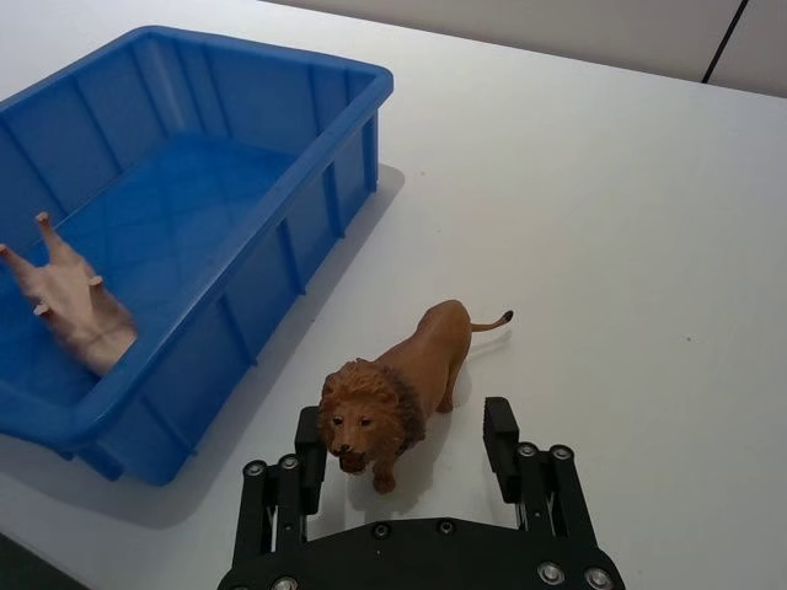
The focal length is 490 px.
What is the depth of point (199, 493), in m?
0.192
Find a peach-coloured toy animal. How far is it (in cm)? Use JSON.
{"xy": [86, 318], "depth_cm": 20.4}
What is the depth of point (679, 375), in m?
0.228
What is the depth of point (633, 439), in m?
0.207
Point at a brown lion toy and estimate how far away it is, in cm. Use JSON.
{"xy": [378, 405], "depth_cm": 14.3}
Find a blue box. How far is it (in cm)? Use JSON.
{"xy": [203, 165], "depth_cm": 33.0}
